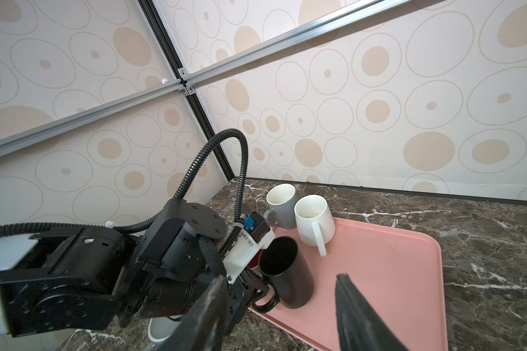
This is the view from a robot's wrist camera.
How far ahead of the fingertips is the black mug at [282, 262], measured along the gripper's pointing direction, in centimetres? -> 22.6 centimetres
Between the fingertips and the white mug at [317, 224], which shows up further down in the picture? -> The fingertips
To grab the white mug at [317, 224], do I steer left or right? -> Right
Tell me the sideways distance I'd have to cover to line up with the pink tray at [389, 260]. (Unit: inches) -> Right: 8.9 inches
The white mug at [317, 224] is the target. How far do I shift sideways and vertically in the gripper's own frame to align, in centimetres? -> Right: 8.4 centimetres; down: 20.4 centimetres
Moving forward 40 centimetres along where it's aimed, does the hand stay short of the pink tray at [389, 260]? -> No
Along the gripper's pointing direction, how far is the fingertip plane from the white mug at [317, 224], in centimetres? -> 27.9 centimetres
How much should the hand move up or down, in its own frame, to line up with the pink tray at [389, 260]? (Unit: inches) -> Down: 9.5 inches
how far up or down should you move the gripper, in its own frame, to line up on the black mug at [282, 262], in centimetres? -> Down: 25.2 centimetres
